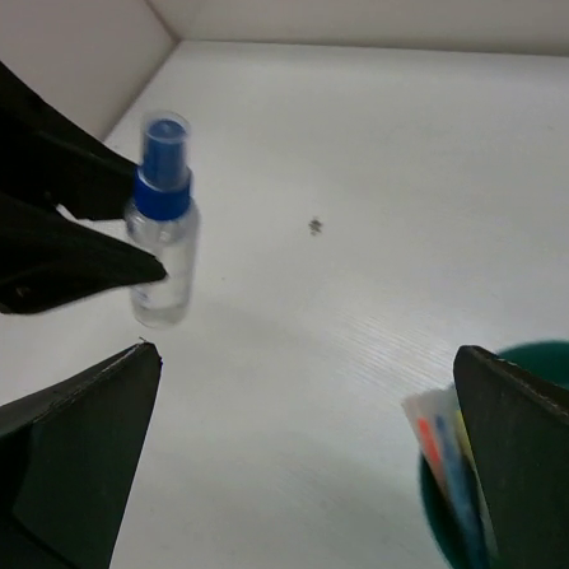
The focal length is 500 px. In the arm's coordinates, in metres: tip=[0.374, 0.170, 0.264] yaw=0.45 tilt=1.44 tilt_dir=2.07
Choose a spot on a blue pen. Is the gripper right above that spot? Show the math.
Blue pen: pixel (467, 519)
Going straight down, the gripper lands at: (433, 474)
Offset right in the picture: about 0.012 m
Offset up in the picture: about -0.023 m
Picture right, in the arm's axes = (cos(yaw), sin(yaw)) = (cos(0.45), sin(0.45)) = (0.900, 0.435)
Picture up, in the arm's axes = (-sin(yaw), cos(yaw)) = (-0.435, 0.900)
Move = offset right * picture right + offset up * picture up = 0.012 * (0.900, 0.435) + (-0.023) * (-0.435, 0.900) = (0.021, -0.015) m
Goal = tip + move = (0.374, 0.170) + (0.021, -0.015) = (0.395, 0.155) m
Distance to move = sqrt(0.021^2 + (-0.015)^2) = 0.026 m
Lined up (within 0.02 m)? 0.026 >= 0.02, so no
